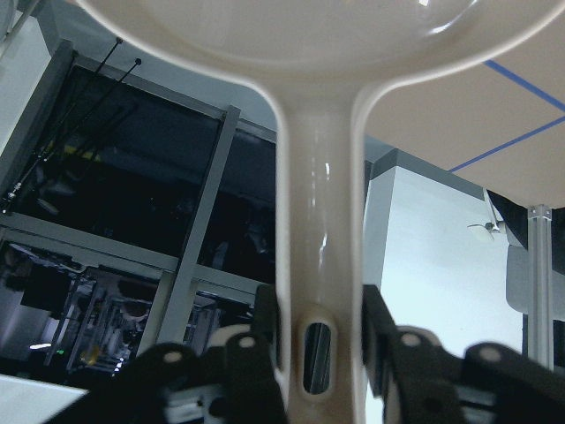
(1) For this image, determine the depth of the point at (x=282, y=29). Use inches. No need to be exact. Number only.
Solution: 7
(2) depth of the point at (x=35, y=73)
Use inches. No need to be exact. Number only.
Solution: 62
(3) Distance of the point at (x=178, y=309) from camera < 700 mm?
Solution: no
